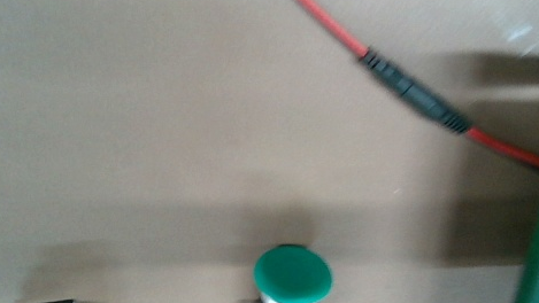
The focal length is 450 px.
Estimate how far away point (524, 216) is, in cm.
23.4
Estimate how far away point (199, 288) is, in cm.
23.9
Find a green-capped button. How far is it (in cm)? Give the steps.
Position in the image: (293, 276)
Opposite edges: (254, 276), (331, 276)
Apparent size = 331 - 254 = 77 px
Real size: about 3.7 cm
Depth = focal length * real size / apparent size = 450 * 3.7 / 77 = 21.6 cm
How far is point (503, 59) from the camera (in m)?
0.20
